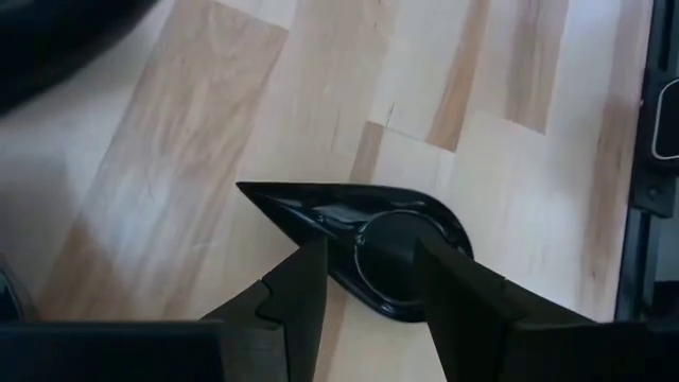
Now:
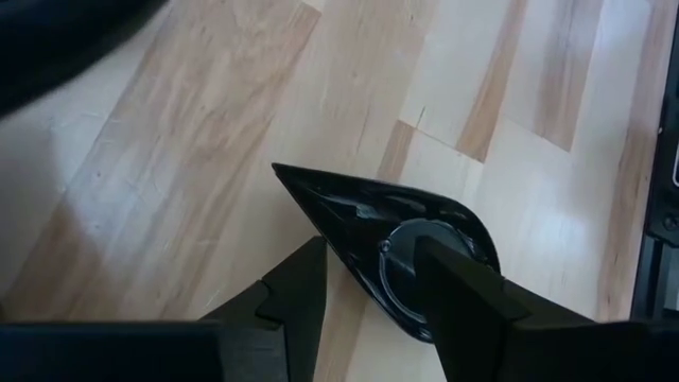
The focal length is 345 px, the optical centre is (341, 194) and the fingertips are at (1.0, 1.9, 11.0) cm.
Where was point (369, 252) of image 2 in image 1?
[343, 247]
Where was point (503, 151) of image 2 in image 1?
[474, 139]
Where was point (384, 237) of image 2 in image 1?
[357, 231]
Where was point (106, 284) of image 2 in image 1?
[118, 287]
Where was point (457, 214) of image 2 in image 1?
[428, 205]
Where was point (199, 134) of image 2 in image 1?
[187, 153]
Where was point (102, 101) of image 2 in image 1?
[102, 134]
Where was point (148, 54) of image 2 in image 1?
[137, 89]
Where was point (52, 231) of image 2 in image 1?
[70, 246]
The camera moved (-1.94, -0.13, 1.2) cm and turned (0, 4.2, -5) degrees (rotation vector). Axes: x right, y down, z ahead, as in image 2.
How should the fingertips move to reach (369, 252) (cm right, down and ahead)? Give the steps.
Same point in image 1: (343, 247)
Lens distortion: small
Without the rotation = (343, 247) rotated by (0, -4.2, 5) degrees = (313, 246)
Shift in x = 313 - 369 = -56 px
Pixels from centre = 313 - 341 = -28 px
Depth = (focal length * move right - pixels from centre * move ahead) / shift = (345 * (-1.94) - (-28) * 1.2) / (-56) = (-669.3 - (-33.6)) / (-56) = -635.7 / (-56) = 11.4 cm
Right of the camera = (x - centre x) * depth / focal length = (369 - 341) * 11.4 / 345 = 0.9 cm
Down from the camera = (y - centre y) * depth / focal length = (252 - 194) * 11.4 / 345 = 1.9 cm
Offset = (right, down, depth) - fingertips = (0.9, 1.9, 11.4) - (1.0, 1.9, 11.0) = (-0.1, 0.0, 0.4) cm
If I closed now, would that point be between the fingertips? yes
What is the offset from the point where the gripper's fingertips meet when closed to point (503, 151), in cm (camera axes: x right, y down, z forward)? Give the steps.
Same point in image 1: (474, 139)
Lens distortion: small
Without the rotation = (474, 139) rotated by (0, -4.2, 5) degrees = (450, 151)
Shift in x = 450 - 503 = -53 px
Pixels from centre = 450 - 341 = 109 px
Depth = (focal length * move right - pixels from centre * move ahead) / shift = (345 * (-1.94) - 109 * 1.2) / (-53) = (-669.3 - 130.8) / (-53) = -800.1 / (-53) = 15.1 cm
Right of the camera = (x - centre x) * depth / focal length = (503 - 341) * 15.1 / 345 = 7.1 cm
Down from the camera = (y - centre y) * depth / focal length = (151 - 194) * 15.1 / 345 = -1.9 cm
Offset = (right, down, depth) - fingertips = (7.1, -1.9, 15.1) - (1.0, 1.9, 11.0) = (6.1, -3.8, 4.1) cm
If I closed now, would that point be between the fingertips? no
